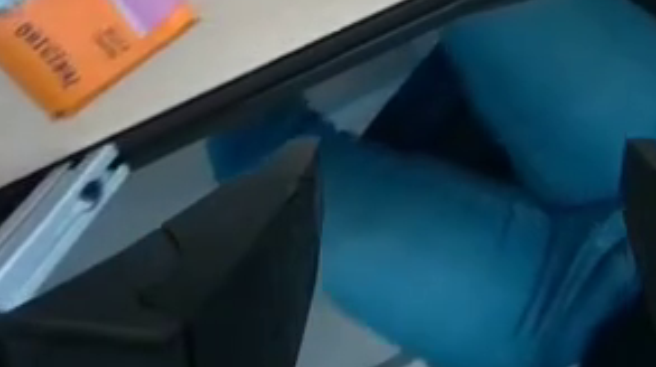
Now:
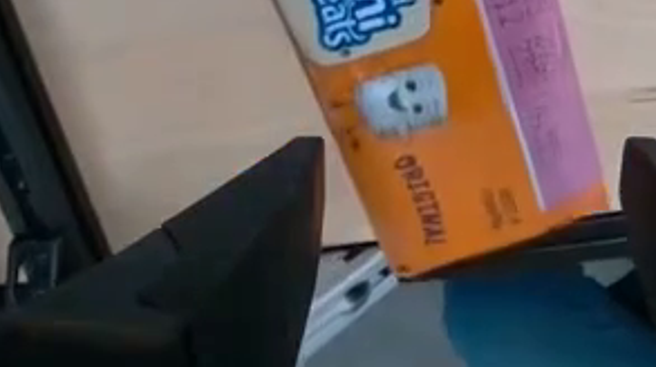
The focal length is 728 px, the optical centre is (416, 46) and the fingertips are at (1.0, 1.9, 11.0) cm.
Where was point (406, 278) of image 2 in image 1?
[65, 117]
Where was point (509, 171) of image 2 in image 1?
[106, 13]
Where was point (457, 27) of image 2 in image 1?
out of view
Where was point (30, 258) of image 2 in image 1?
out of view
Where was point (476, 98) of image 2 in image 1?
out of view
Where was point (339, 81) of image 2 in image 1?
out of view
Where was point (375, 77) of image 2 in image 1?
out of view
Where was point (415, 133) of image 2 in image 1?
[22, 5]
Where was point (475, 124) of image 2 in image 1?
out of view
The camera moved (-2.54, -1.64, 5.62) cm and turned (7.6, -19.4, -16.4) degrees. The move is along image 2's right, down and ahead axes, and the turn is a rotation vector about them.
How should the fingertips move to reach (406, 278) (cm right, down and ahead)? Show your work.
Same point in image 1: (65, 117)
Lens distortion: small
Without the rotation = (65, 117) rotated by (-7.6, 19.4, 16.4) degrees = (312, 143)
Shift in y = 143 - 278 = -135 px
Pixels from centre = 143 - 46 = 97 px
Depth = (focal length * move down - pixels from centre * move ahead) / shift = (728 * (-1.64) - 97 * 5.62) / (-135) = (-1193.92 - 545.14) / (-135) = -1739.06 / (-135) = 12.9 cm
Right of the camera = (x - centre x) * depth / focal length = (406 - 416) * 12.9 / 728 = -0.2 cm
Down from the camera = (y - centre y) * depth / focal length = (278 - 46) * 12.9 / 728 = 4.1 cm
Offset = (right, down, depth) - fingertips = (-0.2, 4.1, 12.9) - (1.0, 1.9, 11.0) = (-1.2, 2.2, 1.9) cm
Between the fingers? no
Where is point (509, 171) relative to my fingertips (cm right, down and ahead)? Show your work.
Same point in image 1: (106, 13)
Lens distortion: small
Without the rotation = (106, 13) rotated by (-7.6, 19.4, 16.4) degrees = (374, 62)
Shift in x = 374 - 509 = -135 px
Pixels from centre = 374 - 416 = -42 px
Depth = (focal length * move right - pixels from centre * move ahead) / shift = (728 * (-2.54) - (-42) * 5.62) / (-135) = (-1849.12 - (-236.04)) / (-135) = -1613.08 / (-135) = 11.9 cm
Right of the camera = (x - centre x) * depth / focal length = (509 - 416) * 11.9 / 728 = 1.5 cm
Down from the camera = (y - centre y) * depth / focal length = (171 - 46) * 11.9 / 728 = 2.0 cm
Offset = (right, down, depth) - fingertips = (1.5, 2.0, 11.9) - (1.0, 1.9, 11.0) = (0.5, 0.1, 0.9) cm
Between the fingers? maybe
